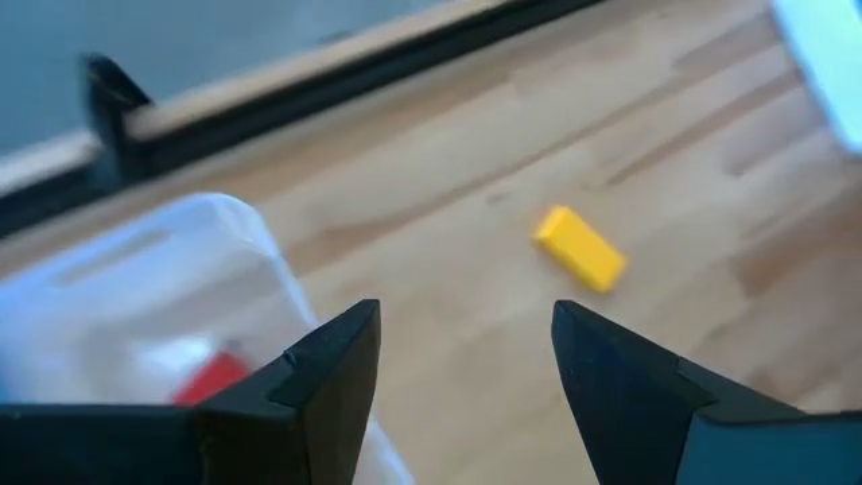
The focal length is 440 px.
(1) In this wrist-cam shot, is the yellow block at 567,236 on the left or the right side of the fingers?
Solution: right
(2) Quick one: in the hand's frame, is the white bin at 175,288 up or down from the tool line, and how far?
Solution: 5.9 cm down
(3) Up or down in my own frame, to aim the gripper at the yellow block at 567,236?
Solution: down
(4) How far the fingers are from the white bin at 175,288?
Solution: 22.9 cm
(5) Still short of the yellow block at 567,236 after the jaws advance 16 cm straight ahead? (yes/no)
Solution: yes
